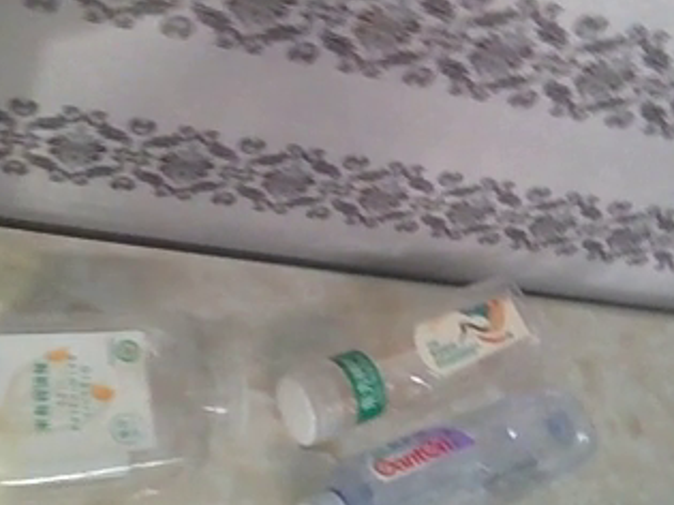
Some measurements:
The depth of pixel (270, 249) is 21 in.
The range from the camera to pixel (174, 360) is 17 in.
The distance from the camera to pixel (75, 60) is 15 in.
